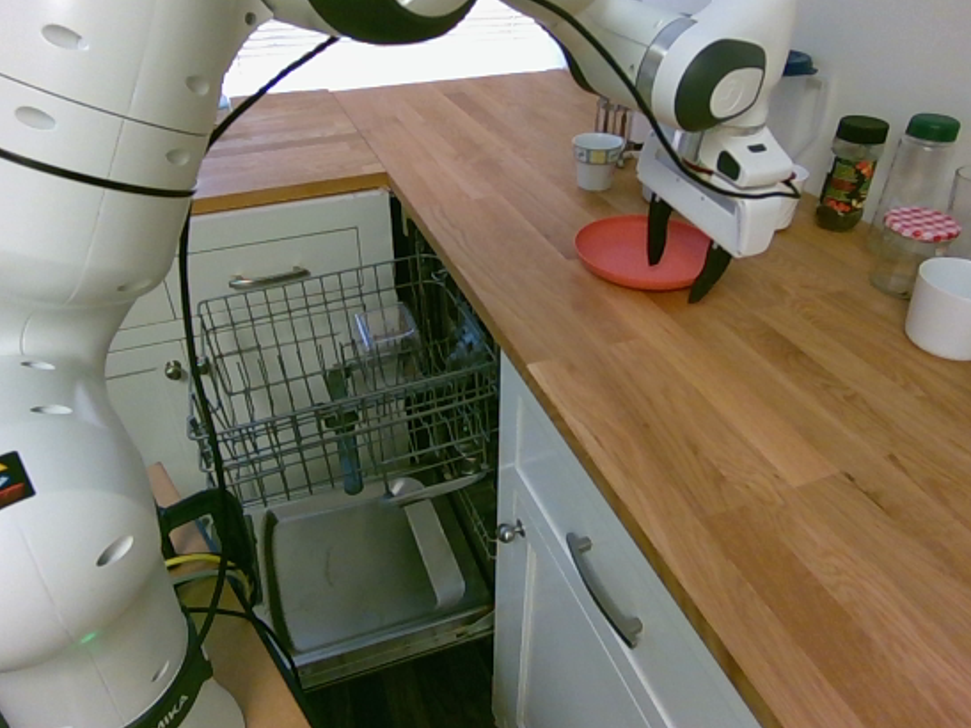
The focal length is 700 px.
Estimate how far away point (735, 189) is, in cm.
70.2
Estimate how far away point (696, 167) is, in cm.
74.7
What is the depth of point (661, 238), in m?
0.867
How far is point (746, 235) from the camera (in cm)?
71.1
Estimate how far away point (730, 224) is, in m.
0.731
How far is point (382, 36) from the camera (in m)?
0.341
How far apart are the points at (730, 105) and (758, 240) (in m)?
0.155
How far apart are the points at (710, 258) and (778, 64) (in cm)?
21.1
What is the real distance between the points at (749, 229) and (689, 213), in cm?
9.4
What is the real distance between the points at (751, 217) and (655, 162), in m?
0.165
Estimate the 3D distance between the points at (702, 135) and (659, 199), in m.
0.140
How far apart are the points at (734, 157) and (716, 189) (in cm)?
5.9
